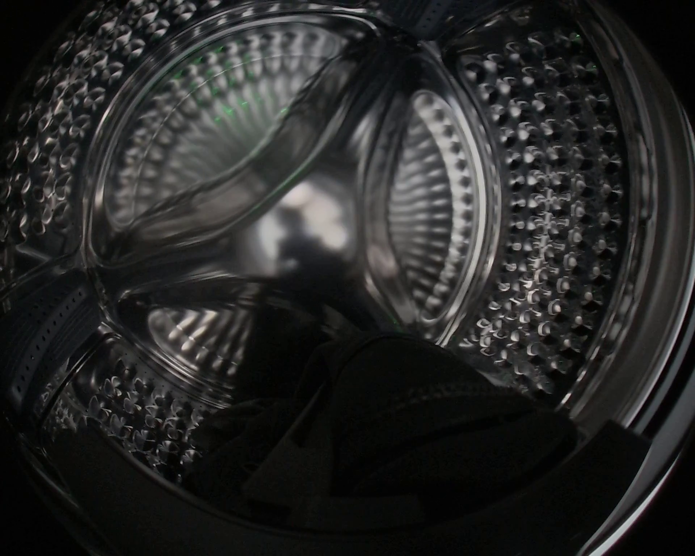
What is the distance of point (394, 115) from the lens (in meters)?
0.131

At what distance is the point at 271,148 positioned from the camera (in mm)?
107

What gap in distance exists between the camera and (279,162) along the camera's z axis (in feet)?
0.363

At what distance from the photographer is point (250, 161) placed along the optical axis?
0.106 meters
